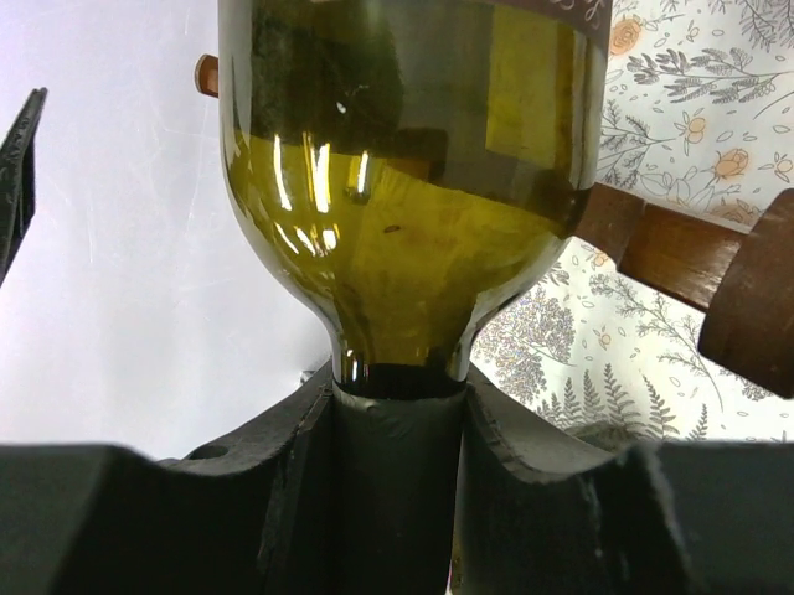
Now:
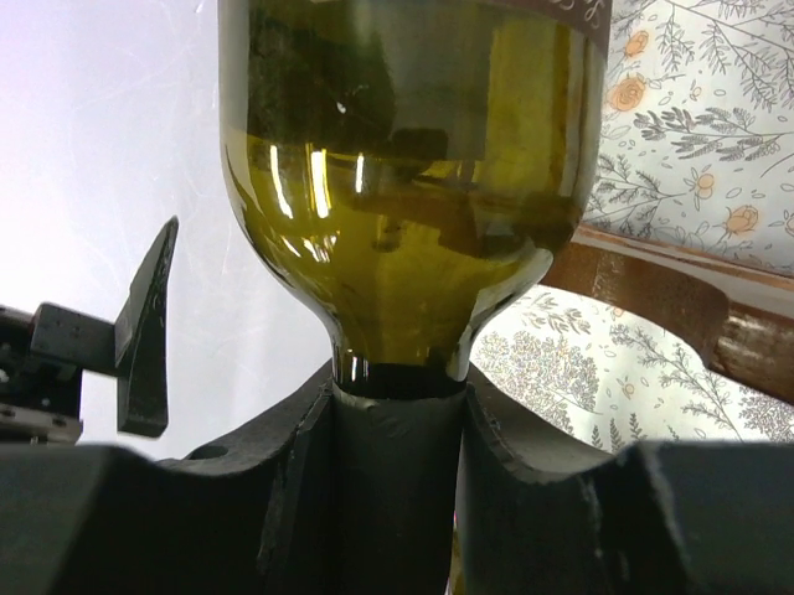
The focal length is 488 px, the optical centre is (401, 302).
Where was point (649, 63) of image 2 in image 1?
[647, 4]
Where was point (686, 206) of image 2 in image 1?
[675, 151]
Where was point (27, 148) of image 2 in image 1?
out of view
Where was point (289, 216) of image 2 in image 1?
moved
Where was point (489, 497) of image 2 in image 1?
on the gripper
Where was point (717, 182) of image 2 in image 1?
[709, 126]
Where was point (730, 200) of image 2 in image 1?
[720, 143]
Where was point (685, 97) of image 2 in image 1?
[681, 38]
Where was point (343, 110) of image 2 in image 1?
moved
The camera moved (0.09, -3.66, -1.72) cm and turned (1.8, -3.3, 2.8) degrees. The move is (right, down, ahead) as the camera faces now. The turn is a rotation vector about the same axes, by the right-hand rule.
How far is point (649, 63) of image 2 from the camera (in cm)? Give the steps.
Same point in image 1: (647, 4)
Lens distortion: small
Corrected for the turn = (647, 4) rotated by (-1.8, 3.3, -2.8) degrees = (663, 4)
Shift in y = 4 - 63 = -59 px
Pixels from centre = 4 - 302 = -298 px
Depth = (focal length · move down - pixels from centre · move ahead) / shift = (488 · (-3.66) - (-298) · (-1.72)) / (-59) = (-1786.08 - 512.56) / (-59) = -2298.64 / (-59) = 39.0 cm
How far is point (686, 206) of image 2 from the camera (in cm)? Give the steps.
Same point in image 1: (675, 151)
Lens distortion: small
Corrected for the turn = (675, 151) rotated by (-1.8, 3.3, -2.8) degrees = (703, 149)
Shift in y = 149 - 206 = -57 px
Pixels from centre = 149 - 302 = -153 px
Depth = (focal length · move down - pixels from centre · move ahead) / shift = (488 · (-3.66) - (-153) · (-1.72)) / (-57) = (-1786.08 - 263.16) / (-57) = -2049.24 / (-57) = 36.0 cm
